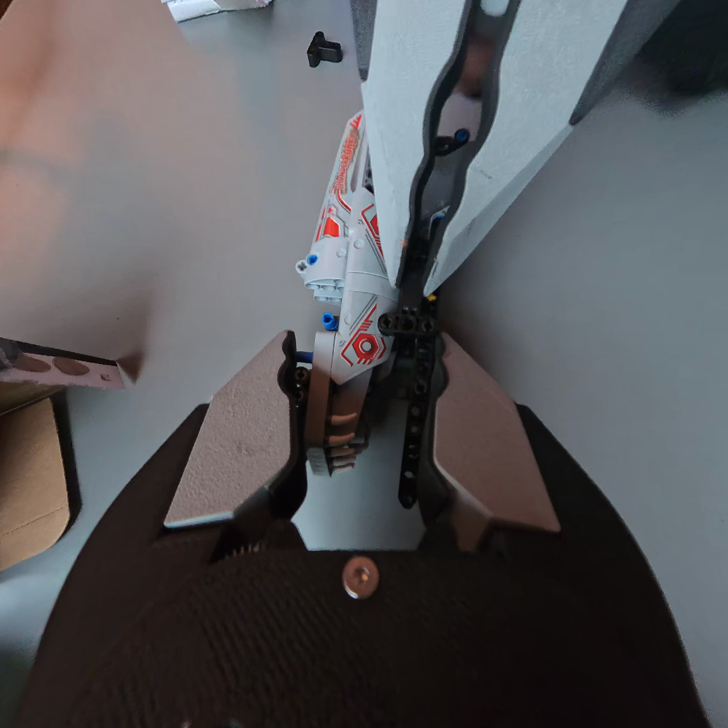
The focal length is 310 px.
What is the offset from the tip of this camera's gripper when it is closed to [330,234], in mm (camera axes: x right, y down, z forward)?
(-15, -43, -14)

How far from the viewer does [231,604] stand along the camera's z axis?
47 millimetres

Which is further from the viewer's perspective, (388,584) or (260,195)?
(260,195)

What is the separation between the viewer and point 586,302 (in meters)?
0.176

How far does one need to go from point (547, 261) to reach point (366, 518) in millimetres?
181

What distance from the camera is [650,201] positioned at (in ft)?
0.610

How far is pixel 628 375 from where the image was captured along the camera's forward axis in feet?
0.545

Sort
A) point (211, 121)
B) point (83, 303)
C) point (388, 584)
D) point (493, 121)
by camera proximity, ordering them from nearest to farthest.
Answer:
point (388, 584) < point (493, 121) < point (83, 303) < point (211, 121)

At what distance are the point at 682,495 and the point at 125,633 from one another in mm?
222

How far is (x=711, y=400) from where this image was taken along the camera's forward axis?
160 millimetres

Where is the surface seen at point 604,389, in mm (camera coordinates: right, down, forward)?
(130, 14, 166)

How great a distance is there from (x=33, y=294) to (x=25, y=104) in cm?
17.1

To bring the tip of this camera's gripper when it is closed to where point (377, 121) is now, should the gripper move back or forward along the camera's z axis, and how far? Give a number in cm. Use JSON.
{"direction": "back", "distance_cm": 5.7}

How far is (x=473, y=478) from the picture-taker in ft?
0.229

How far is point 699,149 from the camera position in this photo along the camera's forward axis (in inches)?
7.50

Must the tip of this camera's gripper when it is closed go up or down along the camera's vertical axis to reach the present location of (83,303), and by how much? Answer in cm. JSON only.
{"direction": "up", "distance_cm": 2.5}

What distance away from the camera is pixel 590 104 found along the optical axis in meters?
0.083

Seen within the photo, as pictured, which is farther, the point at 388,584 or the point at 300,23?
the point at 300,23

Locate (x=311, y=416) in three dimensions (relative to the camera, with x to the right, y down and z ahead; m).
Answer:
(-0.020, 0.020, 0.117)

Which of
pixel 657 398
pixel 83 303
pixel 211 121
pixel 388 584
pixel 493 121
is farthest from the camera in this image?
pixel 211 121

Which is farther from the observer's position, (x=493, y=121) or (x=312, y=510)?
(x=312, y=510)

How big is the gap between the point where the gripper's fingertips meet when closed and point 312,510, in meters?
0.098

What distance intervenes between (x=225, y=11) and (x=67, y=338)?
286 mm

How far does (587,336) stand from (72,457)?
30.5cm

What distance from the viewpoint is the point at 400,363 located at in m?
0.135

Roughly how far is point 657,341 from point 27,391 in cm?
35.6

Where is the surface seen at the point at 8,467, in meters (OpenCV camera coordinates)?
(-0.205, 0.059, 0.176)
